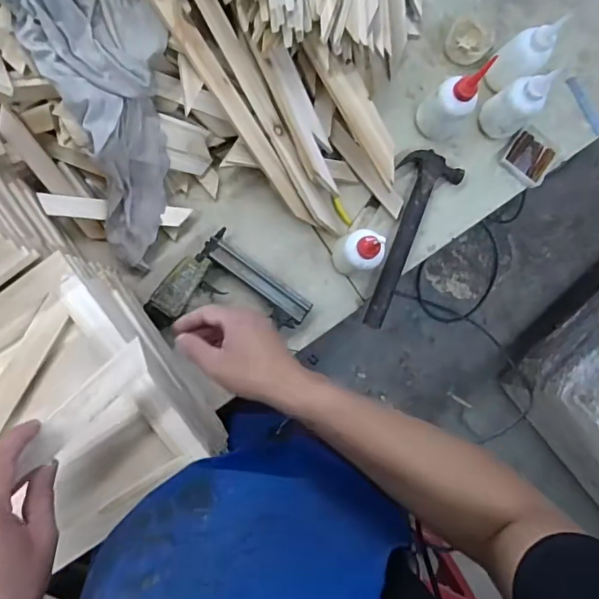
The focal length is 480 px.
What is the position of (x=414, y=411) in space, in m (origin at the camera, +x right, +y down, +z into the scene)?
(0.341, 0.333, 1.413)

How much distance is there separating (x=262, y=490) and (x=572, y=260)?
1371 millimetres

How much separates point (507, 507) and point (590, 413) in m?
0.88

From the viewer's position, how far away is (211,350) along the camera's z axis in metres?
0.47

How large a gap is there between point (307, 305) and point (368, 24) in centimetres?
37.0

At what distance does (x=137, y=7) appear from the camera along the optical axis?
564 mm

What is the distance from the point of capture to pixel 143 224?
649mm

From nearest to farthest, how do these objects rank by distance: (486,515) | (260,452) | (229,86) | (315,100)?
(486,515) → (260,452) → (229,86) → (315,100)

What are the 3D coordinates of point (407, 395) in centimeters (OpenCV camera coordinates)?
(31.0, 27.6, 137.3)

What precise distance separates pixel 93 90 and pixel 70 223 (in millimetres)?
204

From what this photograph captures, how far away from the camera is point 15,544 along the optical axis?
1.088 feet

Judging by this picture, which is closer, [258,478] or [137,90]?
[258,478]

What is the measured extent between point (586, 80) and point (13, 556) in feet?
3.08

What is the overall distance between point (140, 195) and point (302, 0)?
0.31 metres

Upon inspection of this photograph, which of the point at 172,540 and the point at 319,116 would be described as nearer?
the point at 172,540

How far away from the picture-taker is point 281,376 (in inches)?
17.28

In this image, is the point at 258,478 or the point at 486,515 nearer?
the point at 486,515

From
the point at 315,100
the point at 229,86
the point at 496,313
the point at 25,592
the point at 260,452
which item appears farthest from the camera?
the point at 496,313

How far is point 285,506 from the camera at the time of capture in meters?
0.40

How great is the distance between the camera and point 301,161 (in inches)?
25.41

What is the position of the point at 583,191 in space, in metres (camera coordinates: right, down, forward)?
(0.885, -0.336, 1.487)

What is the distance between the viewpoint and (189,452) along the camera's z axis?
1.507 feet

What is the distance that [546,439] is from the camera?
53.01 inches
